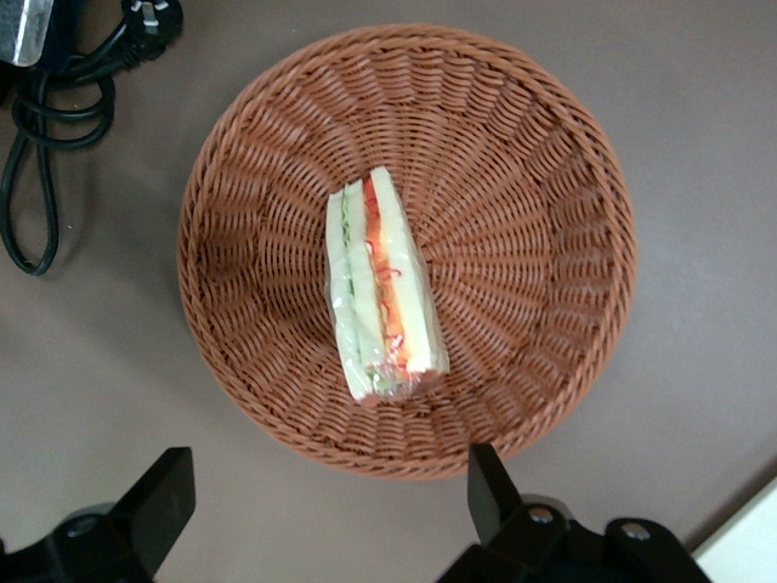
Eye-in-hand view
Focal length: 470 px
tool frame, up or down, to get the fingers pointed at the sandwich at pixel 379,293 up
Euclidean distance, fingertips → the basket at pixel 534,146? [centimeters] 23.5 centimeters
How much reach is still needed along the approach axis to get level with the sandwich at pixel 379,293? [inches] 4.2 inches
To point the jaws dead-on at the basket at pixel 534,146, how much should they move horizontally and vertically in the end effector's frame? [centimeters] right: 10.7 centimeters and up: 12.6 centimeters
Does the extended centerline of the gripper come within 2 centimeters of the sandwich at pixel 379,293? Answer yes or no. no
